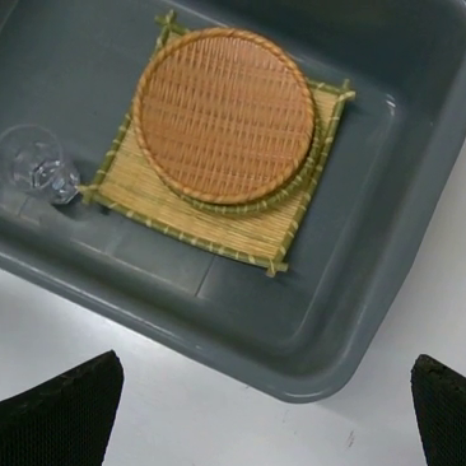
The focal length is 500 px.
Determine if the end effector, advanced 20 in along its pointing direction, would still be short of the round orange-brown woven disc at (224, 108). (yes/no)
no
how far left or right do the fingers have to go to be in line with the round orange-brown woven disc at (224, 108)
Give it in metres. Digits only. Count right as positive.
-0.058
